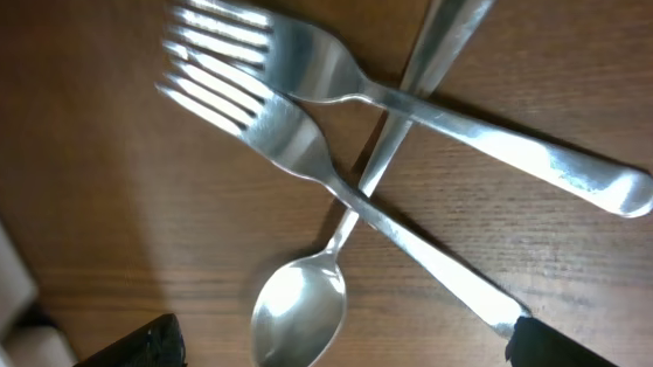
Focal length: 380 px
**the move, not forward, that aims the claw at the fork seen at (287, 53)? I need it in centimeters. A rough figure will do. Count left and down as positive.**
+2, -6

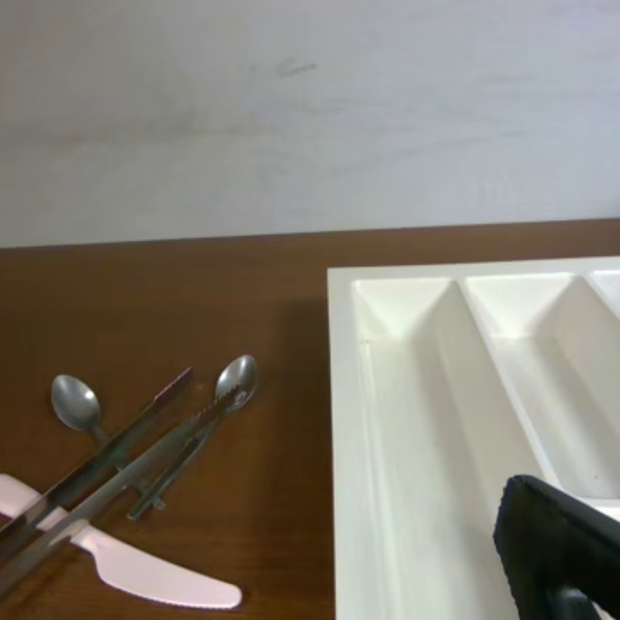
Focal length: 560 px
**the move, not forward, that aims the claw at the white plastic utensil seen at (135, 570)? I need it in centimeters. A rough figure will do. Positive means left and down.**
+5, +16

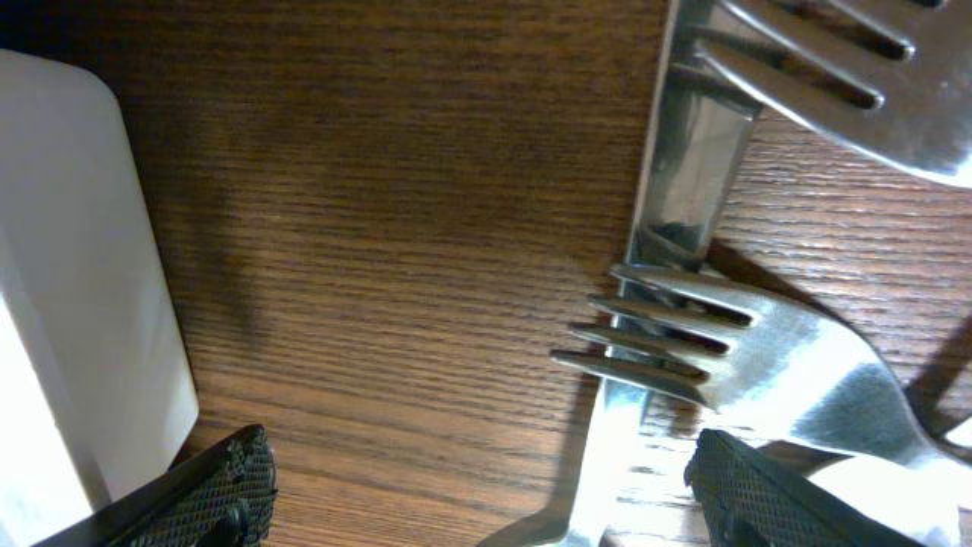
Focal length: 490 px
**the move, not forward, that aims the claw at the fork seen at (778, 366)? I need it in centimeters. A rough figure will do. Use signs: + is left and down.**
-5, -2

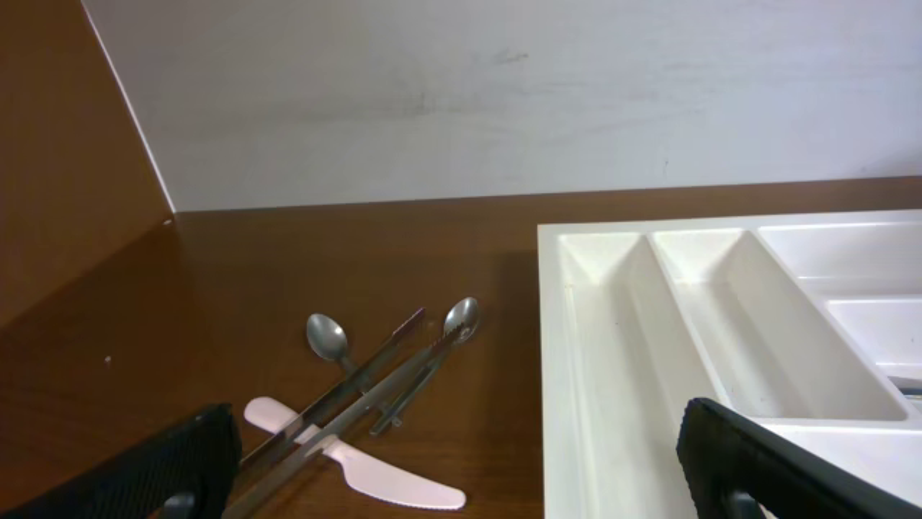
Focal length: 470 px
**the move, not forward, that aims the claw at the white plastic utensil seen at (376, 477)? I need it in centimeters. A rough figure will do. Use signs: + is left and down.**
+5, +16

